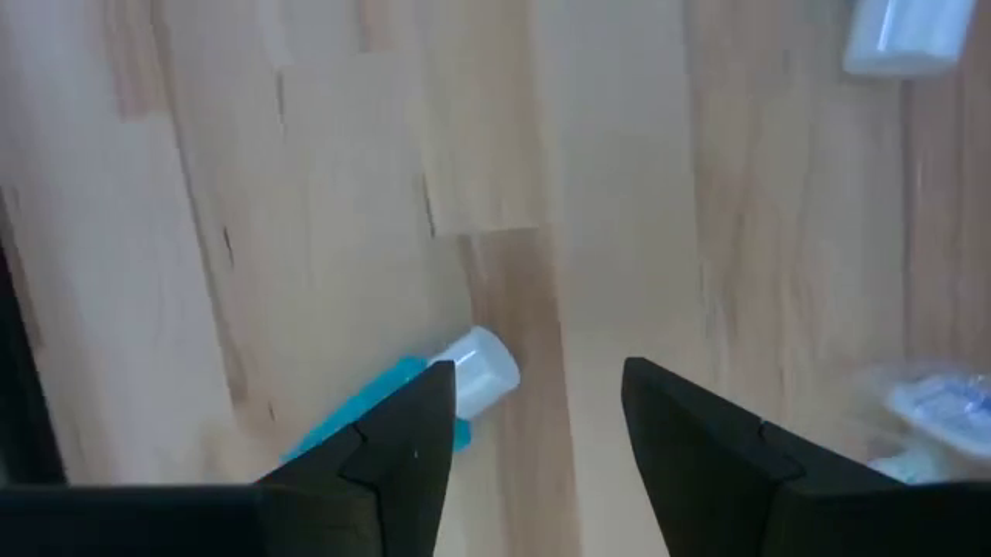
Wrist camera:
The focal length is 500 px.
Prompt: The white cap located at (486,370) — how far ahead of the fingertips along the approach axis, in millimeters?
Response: Approx. 45 mm

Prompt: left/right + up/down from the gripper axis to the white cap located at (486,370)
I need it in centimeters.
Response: Left by 1.4 cm / down by 2.5 cm

